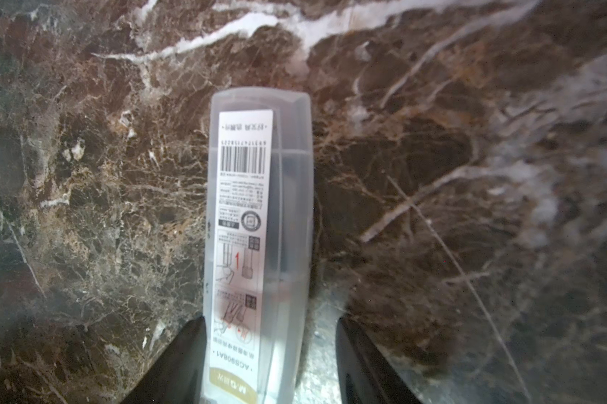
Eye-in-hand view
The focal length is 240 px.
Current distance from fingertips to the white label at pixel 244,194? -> Roughly 5 cm.
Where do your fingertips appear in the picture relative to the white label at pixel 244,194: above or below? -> Below.
